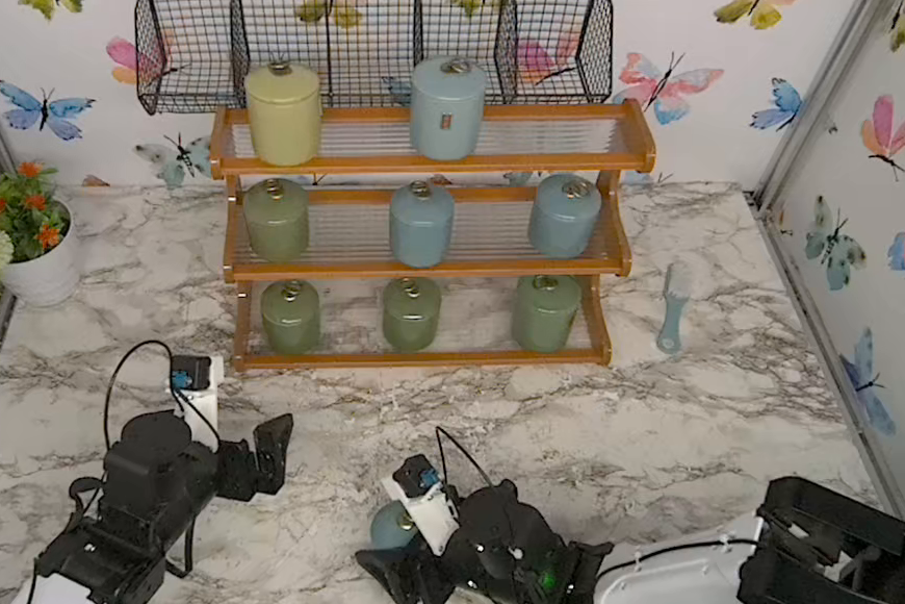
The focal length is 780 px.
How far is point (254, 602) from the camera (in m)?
0.853
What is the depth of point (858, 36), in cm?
101.5
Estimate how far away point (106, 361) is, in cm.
106.1
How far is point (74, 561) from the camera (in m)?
0.607
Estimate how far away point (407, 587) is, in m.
0.768
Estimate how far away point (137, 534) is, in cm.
63.5
